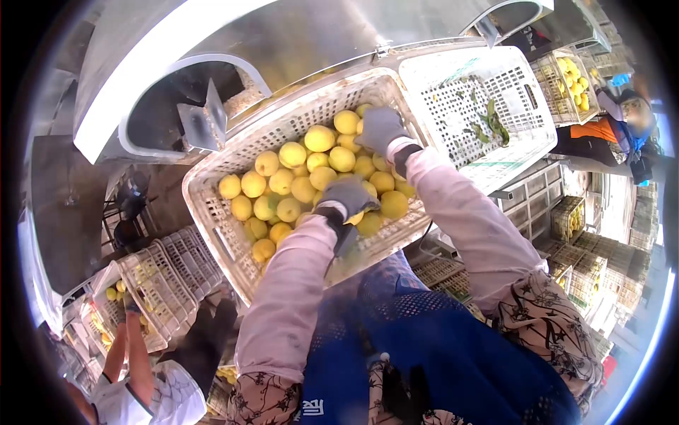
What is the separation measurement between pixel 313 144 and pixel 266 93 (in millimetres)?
255

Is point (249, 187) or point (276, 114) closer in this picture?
point (276, 114)

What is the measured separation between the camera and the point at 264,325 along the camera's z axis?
0.225 meters

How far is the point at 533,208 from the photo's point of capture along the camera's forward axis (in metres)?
1.389

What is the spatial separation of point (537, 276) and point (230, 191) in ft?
2.047

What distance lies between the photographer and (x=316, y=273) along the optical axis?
32.1 centimetres

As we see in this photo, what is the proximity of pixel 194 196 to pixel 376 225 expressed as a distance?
1.458 ft

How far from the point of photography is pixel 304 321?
259 millimetres

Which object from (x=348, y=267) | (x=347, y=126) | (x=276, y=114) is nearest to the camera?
(x=276, y=114)

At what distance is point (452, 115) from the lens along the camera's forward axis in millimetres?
658

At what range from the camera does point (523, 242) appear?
203 mm

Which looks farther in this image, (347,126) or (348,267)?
(347,126)

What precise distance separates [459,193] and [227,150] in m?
0.433

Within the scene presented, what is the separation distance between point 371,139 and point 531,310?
0.412 metres

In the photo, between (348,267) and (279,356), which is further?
(348,267)

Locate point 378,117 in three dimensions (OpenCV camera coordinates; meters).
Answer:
(0.063, -0.216, 0.427)

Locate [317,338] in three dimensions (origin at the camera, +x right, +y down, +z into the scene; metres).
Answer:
(-0.044, 0.162, 0.259)

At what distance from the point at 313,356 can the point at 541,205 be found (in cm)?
213.9

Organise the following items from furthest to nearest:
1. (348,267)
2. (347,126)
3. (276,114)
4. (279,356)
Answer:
(347,126) → (348,267) → (276,114) → (279,356)

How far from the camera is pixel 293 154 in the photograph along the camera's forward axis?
1.756ft

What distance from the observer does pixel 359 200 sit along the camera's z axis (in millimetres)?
431

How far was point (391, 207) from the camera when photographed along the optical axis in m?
0.527

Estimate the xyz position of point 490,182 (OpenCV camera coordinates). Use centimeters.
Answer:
(35.0, -8.8, 45.1)
